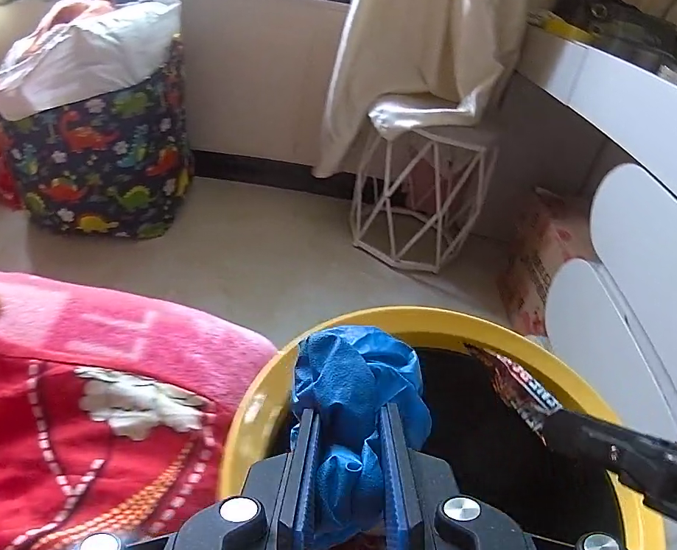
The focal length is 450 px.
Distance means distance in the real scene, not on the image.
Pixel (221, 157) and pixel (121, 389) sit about one hundred thirty centimetres from each other.
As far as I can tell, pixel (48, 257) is one hundred four centimetres from the camera.
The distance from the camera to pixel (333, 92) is one hundred twelve centimetres.
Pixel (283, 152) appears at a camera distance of one hundred forty-three centimetres.
